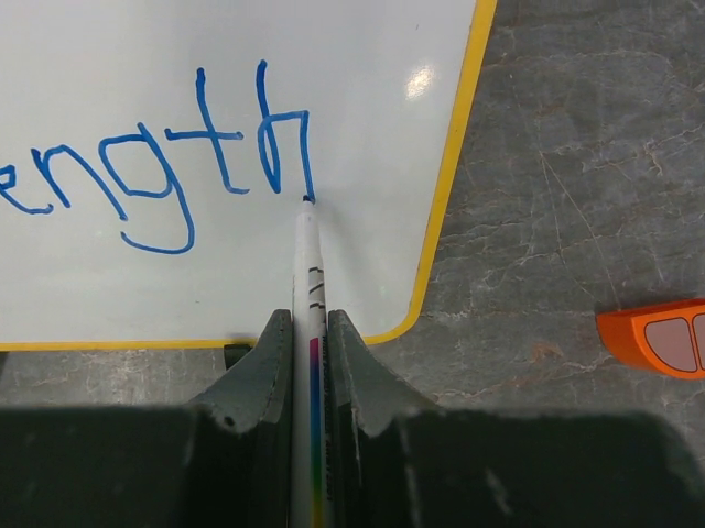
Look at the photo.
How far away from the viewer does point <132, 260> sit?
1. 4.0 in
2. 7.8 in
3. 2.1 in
2. 7.8 in
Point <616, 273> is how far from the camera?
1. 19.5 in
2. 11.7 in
2. 11.7 in
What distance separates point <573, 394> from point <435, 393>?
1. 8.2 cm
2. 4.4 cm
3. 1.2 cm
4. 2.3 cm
1. 8.2 cm
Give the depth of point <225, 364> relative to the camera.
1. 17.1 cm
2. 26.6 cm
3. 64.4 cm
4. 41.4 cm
2. 26.6 cm
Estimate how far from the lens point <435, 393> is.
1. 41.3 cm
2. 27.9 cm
2. 27.9 cm
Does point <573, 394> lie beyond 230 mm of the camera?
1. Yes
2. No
1. Yes
